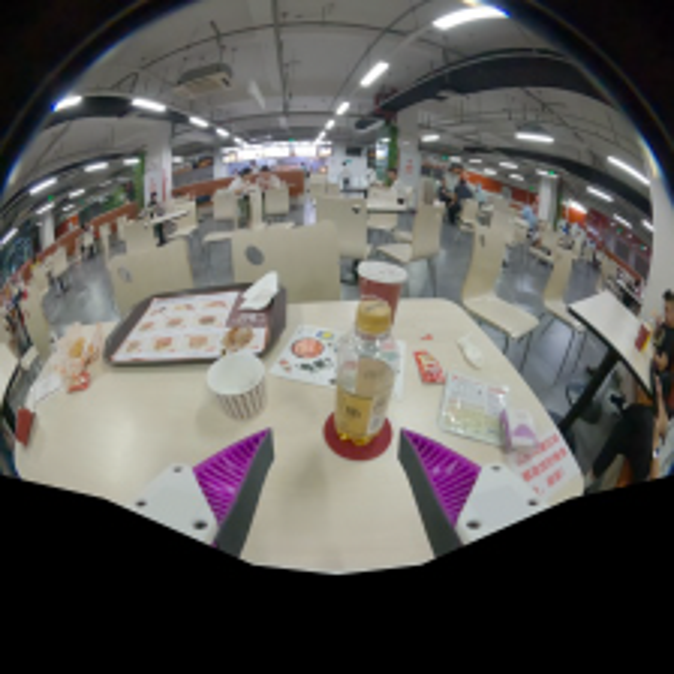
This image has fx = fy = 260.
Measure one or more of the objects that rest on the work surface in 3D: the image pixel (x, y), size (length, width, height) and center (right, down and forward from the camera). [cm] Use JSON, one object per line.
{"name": "striped paper cup", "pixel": [239, 377], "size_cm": [8.2, 7.7, 5.7], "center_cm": [-13.4, 7.1, 34.3]}

